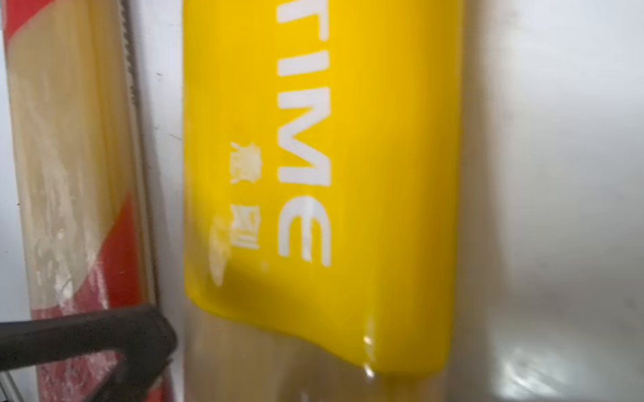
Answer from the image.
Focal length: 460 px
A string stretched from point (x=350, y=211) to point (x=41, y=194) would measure 16.7 cm.
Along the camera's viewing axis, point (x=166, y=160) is 17.8 cm out.
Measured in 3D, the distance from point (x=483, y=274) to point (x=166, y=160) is 13.0 cm.
